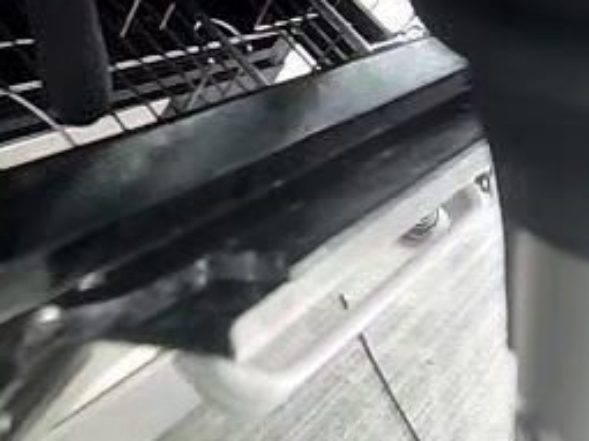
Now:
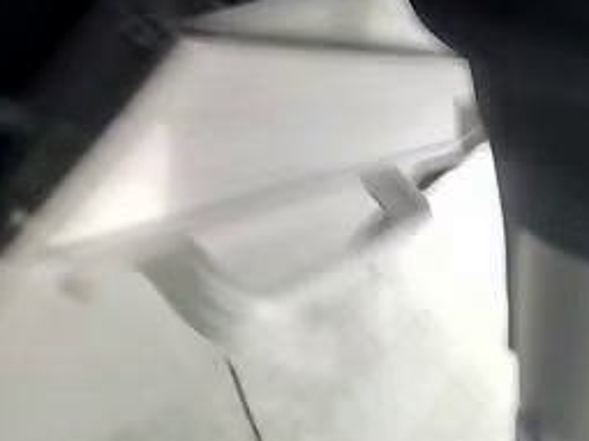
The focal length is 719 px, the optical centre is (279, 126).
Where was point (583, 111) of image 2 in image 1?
on the gripper
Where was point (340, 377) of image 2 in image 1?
[461, 312]
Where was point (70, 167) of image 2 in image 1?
moved
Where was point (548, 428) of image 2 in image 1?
on the gripper
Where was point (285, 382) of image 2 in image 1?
[406, 326]
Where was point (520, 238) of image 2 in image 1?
on the gripper
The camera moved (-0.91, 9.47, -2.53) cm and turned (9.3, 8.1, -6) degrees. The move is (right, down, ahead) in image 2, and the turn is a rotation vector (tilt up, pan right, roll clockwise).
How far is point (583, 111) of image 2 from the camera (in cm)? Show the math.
In image 1: it moves with the camera, so can't triangulate
Depth by eye: about 6.6 cm
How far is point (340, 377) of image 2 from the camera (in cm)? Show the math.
In image 1: (461, 312)
Lens distortion: small
With the camera's turn undone = (461, 312) rotated by (-9.3, -8.1, 6) degrees = (336, 451)
Disparity in y = 451 - 377 = 74 px
Pixels from centre = 451 - 126 = 325 px
Depth = (focal length * move down - pixels from centre * move ahead) / disparity = (719 * 9.47 - 325 * (-2.53)) / 74 = (6808.93 - (-822.25)) / 74 = 7631.18 / 74 = 103.1 cm
